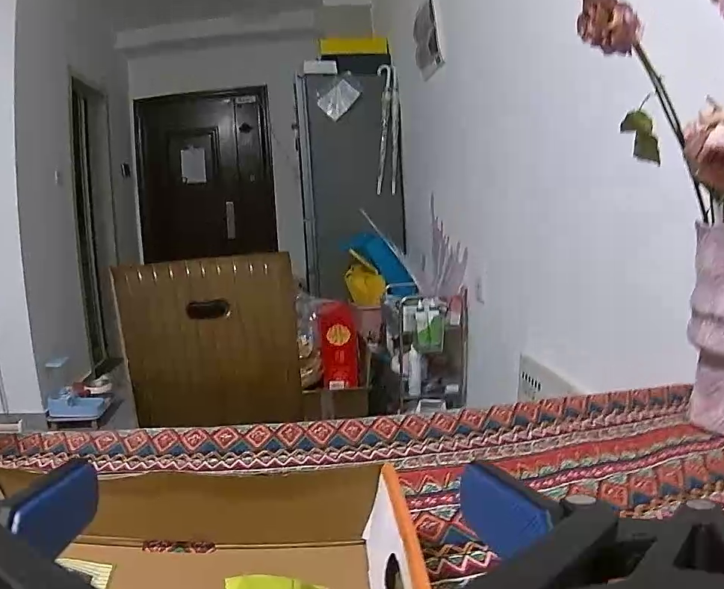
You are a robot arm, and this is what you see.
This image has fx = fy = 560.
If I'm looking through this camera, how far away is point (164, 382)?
Its depth is about 1093mm.
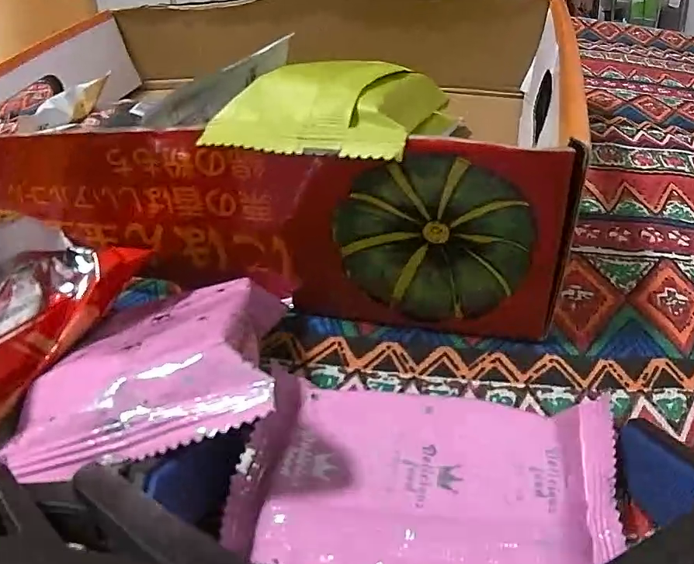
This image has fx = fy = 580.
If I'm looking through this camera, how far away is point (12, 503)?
Its depth is about 72mm.
